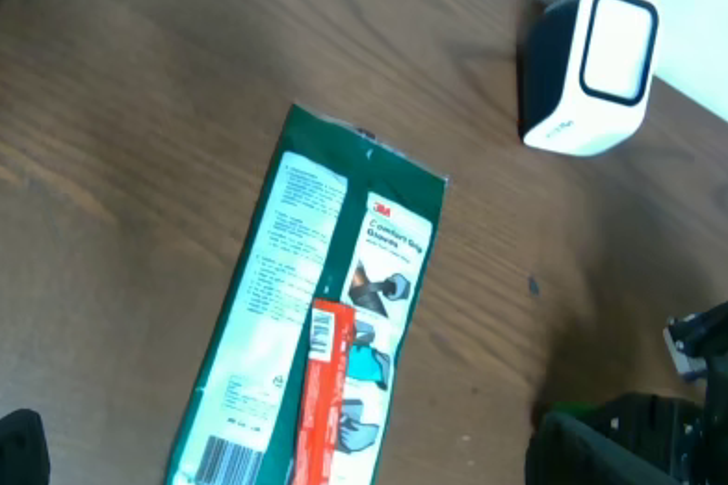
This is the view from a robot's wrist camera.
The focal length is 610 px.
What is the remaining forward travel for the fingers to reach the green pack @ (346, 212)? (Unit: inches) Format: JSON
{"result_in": 12.7}
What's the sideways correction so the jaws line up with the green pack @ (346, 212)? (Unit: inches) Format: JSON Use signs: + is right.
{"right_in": 1.8}
